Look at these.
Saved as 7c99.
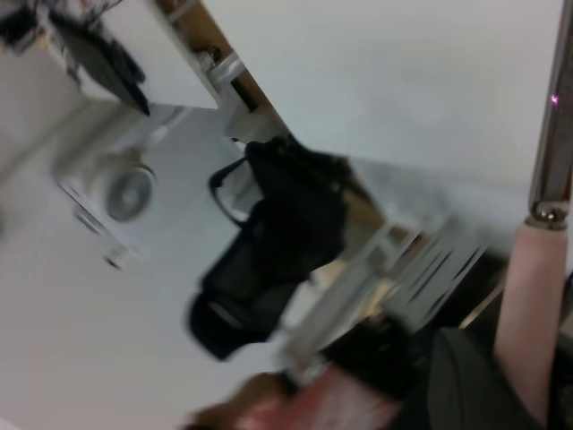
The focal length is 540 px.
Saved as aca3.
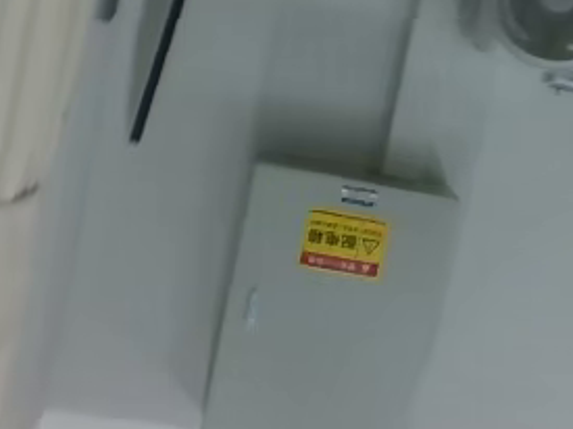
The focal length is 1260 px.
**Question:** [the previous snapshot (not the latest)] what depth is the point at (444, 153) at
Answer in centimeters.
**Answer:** 55

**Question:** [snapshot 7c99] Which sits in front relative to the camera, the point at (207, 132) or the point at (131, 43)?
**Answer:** point at (131, 43)

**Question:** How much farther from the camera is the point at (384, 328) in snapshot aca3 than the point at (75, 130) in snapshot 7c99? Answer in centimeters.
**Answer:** 53

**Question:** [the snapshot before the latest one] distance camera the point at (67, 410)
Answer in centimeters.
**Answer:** 364

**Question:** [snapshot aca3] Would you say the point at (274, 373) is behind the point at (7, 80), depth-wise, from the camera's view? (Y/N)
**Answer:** Y

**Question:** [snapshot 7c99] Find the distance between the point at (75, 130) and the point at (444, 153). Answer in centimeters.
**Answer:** 312

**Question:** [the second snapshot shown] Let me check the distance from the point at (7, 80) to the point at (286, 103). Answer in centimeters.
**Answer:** 295

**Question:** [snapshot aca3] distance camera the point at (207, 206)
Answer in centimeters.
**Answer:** 377

